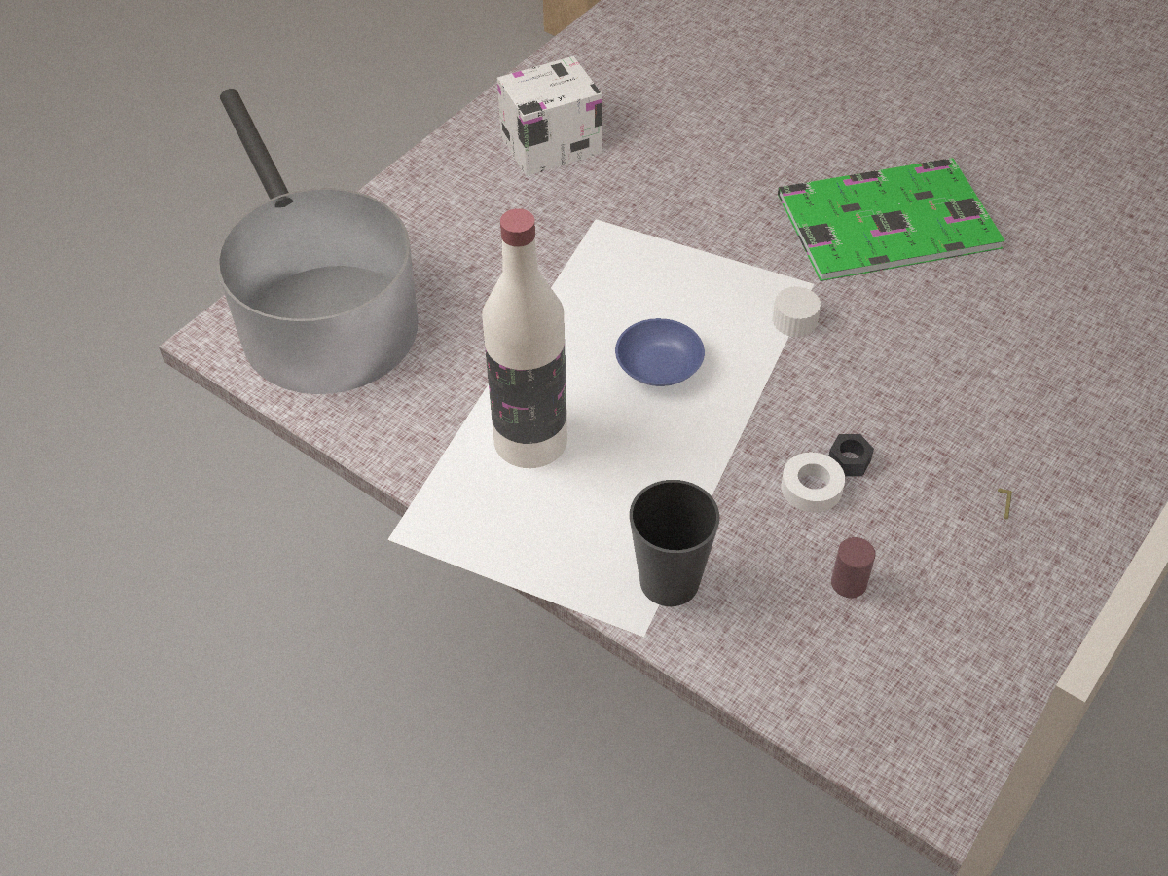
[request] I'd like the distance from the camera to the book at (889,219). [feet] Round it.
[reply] Approx. 5 ft.
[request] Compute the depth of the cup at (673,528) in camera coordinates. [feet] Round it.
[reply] Approx. 4 ft.
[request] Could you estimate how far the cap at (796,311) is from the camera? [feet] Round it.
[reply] Approx. 5 ft.
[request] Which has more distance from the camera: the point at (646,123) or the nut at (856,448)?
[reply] The point at (646,123).
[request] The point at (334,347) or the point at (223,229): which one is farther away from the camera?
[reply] The point at (223,229).
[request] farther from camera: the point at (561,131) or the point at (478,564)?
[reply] The point at (561,131).
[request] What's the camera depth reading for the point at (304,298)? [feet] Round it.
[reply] Approx. 5 ft.
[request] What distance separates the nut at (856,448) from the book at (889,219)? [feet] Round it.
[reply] Approx. 1 ft.
